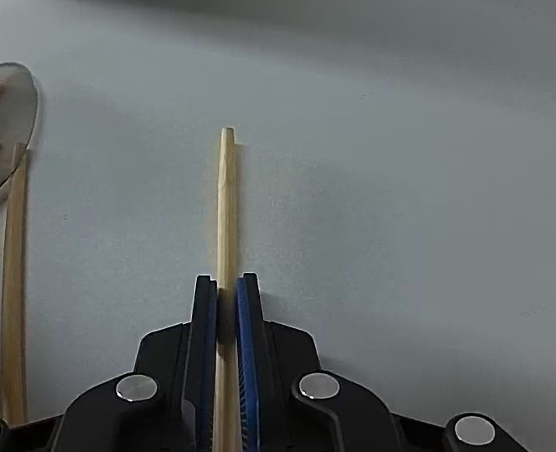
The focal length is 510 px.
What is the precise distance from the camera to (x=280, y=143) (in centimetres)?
14.7

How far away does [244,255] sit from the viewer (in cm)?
13.8

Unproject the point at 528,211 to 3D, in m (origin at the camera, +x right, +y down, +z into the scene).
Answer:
(0.077, -0.003, 0.142)

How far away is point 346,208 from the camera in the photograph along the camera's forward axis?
142mm

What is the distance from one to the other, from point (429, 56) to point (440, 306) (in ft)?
0.265

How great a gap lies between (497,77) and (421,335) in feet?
0.292

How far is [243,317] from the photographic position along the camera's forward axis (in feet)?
0.365

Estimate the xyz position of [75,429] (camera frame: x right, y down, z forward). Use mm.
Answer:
(-31, 33, 70)

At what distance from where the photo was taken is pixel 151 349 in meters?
0.097

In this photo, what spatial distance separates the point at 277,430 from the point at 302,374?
1.3 cm

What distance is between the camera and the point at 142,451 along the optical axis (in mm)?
74

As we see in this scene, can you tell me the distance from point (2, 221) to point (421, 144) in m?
0.130

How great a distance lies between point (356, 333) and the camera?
13.2cm

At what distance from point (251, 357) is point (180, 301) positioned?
0.141ft

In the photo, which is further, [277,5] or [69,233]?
[277,5]

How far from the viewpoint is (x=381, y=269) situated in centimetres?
13.7

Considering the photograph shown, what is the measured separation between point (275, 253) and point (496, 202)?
0.068 meters

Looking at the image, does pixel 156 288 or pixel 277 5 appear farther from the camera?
pixel 277 5

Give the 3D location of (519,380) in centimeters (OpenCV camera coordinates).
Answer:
(7.0, 4.5, 12.9)

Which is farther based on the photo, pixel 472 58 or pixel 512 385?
pixel 472 58

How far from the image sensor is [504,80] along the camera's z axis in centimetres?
15.4
